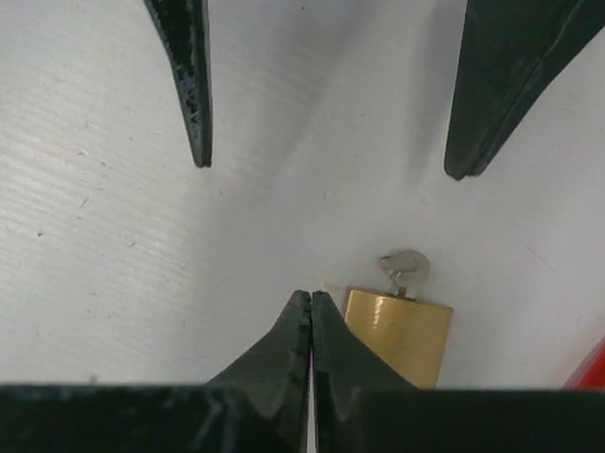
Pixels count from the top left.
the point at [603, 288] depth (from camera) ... 23.8 cm
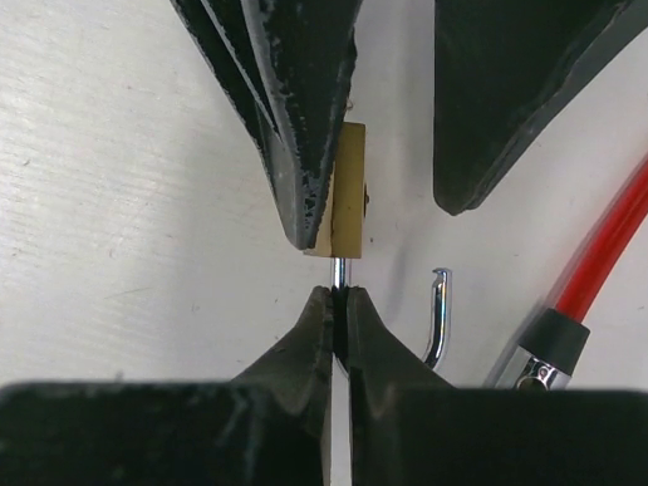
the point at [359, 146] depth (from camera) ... 14.0 cm
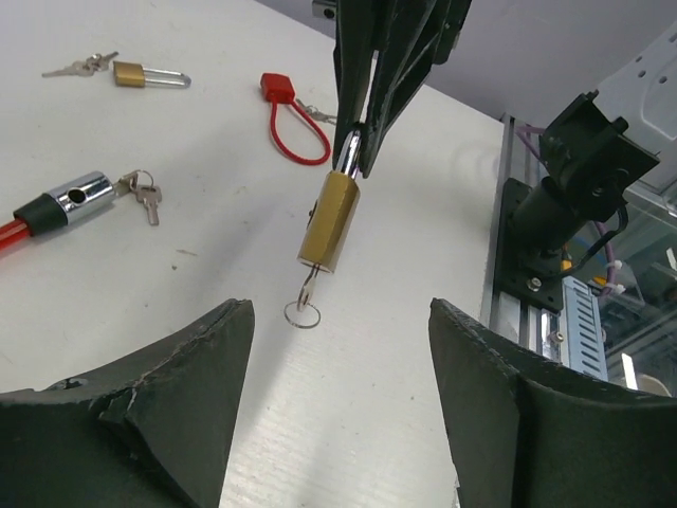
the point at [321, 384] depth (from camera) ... 27.2 cm
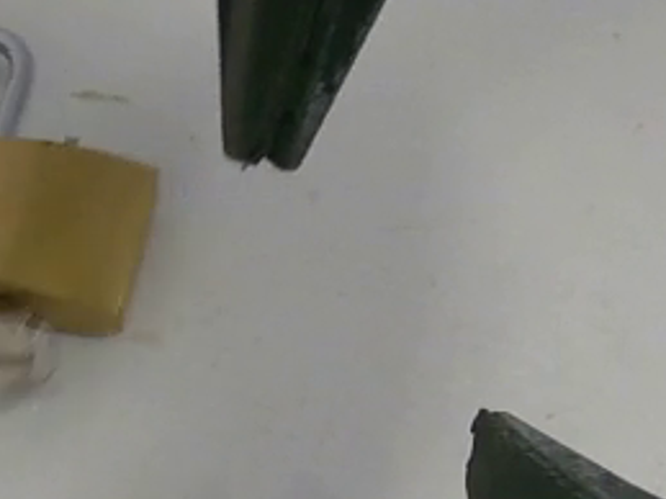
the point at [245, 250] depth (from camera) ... 23.4 cm
